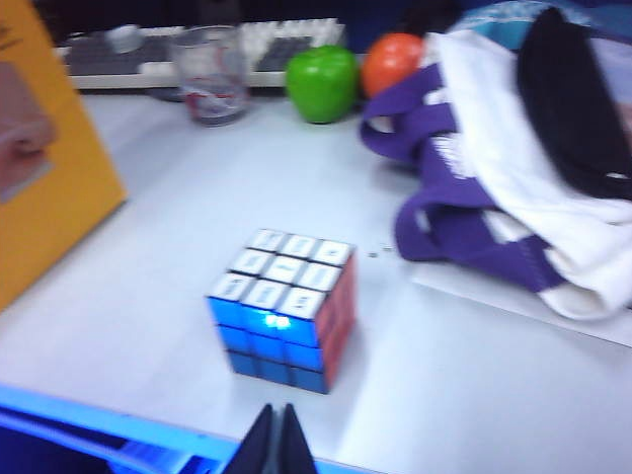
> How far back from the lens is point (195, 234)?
36.7 centimeters
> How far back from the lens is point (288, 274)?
23.1 centimeters
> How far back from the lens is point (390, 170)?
41.4 centimeters
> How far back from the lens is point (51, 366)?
27.6 centimeters
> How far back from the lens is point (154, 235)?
37.2 centimeters
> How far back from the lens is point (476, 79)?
36.9 centimeters
